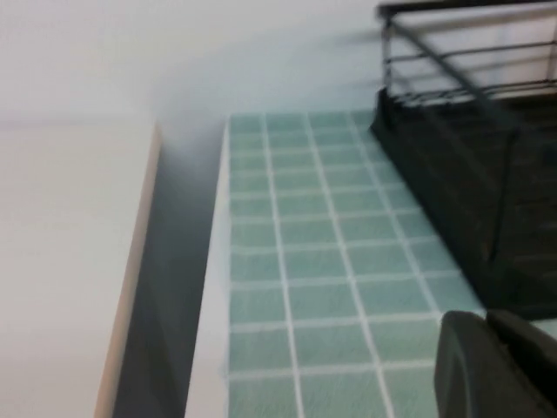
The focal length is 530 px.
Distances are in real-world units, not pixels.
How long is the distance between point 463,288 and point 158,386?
2.188ft

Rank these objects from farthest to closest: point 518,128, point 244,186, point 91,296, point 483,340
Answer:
point 244,186, point 91,296, point 518,128, point 483,340

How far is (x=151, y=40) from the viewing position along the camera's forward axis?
0.599 meters

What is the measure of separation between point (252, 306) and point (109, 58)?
38.7cm

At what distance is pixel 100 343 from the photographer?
35.0cm

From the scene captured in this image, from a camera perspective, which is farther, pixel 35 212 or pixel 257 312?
pixel 35 212

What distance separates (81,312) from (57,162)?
25.0cm

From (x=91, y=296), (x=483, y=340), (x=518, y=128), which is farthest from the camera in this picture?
(x=91, y=296)

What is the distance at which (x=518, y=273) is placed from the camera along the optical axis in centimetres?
33.3

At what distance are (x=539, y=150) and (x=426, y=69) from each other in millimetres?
373

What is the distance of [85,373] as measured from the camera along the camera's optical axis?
0.329m

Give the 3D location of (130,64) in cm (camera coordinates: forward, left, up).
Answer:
(61.4, 17.3, 17.2)

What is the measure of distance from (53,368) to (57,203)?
0.210m

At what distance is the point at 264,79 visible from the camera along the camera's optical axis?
62.4cm

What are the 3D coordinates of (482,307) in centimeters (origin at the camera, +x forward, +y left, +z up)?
(35.8, -13.5, -6.3)

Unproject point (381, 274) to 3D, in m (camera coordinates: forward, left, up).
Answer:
(0.389, -0.074, -0.045)

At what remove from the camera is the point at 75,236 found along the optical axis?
45.4 centimetres

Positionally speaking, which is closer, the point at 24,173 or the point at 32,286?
the point at 32,286

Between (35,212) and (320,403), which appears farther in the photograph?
(35,212)

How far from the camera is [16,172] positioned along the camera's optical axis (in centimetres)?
55.4

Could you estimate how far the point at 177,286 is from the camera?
0.786 m

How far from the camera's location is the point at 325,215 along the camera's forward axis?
458 millimetres

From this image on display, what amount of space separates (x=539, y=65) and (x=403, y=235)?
324mm
